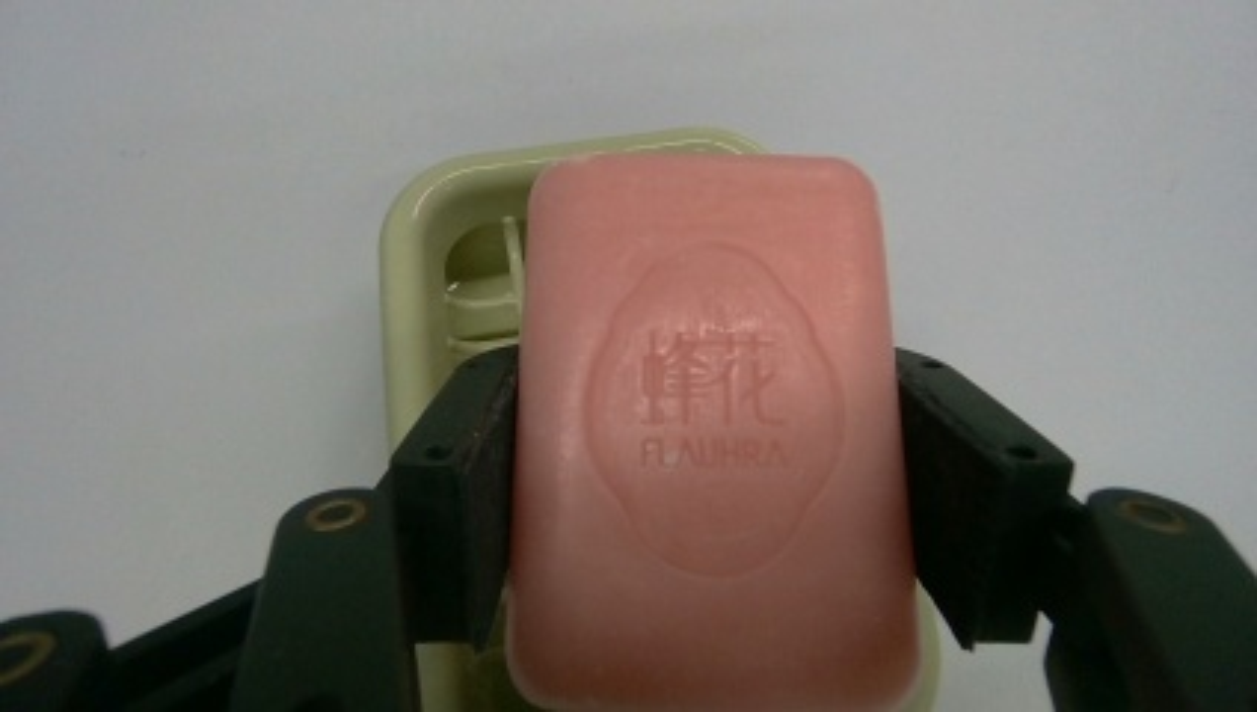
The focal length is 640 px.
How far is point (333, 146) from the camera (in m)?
0.17
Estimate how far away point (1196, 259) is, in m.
0.17
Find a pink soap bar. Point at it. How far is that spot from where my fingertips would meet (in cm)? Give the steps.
Where the fingertips would meet: at (687, 393), depth ≈ 11.2 cm
Pink soap bar: at (712, 588), depth ≈ 7.6 cm
Ahead = object depth - fingertip depth = 7.6 - 11.2 = -3.6 cm
Right of the fingertips ≈ 0.0 cm
Down from the fingertips ≈ 2.1 cm
Distance = sqrt(ahead^2 + right^2 + down^2) = sqrt((-3.6)^2 + 0.0^2 + 2.1^2) = 4.2 cm
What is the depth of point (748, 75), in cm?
18.1
